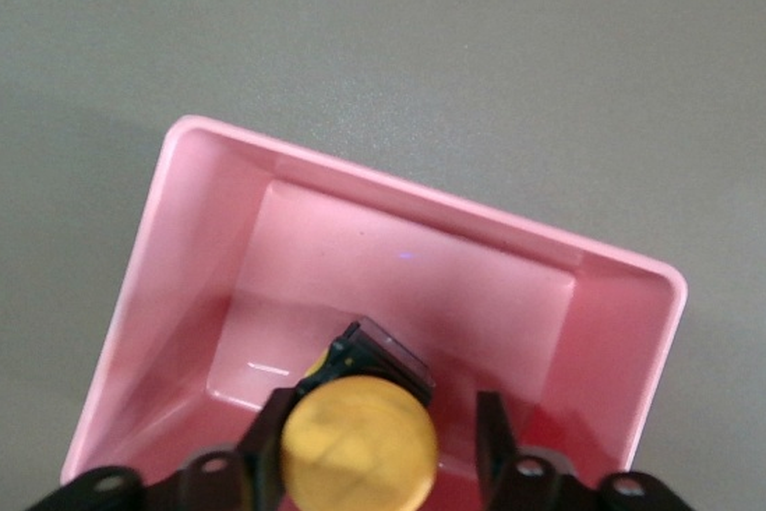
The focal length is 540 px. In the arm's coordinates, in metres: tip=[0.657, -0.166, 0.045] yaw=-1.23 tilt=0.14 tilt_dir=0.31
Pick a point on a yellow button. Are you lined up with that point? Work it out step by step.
Yellow button: at (360, 448)
Spot straight below the gripper: (390, 420)
Offset right in the image ≈ -0.006 m
Offset up in the image ≈ 0.003 m
Image right, in the arm's axes = (cos(yaw), sin(yaw)) = (cos(-1.23), sin(-1.23)) = (0.334, -0.942)
Image up, in the arm's axes = (-sin(yaw), cos(yaw)) = (0.942, 0.334)
Move = offset right × image right + offset up × image up = -0.006 × (0.334, -0.942) + 0.003 × (0.942, 0.334) = (0.001, 0.007) m
New position = tip + move = (0.657, -0.166) + (0.001, 0.007) = (0.658, -0.159) m
Length of the move = √(0.001² + 0.007²) = 0.007 m
Lined up (within 0.02 m)? 0.007 < 0.02, so yes
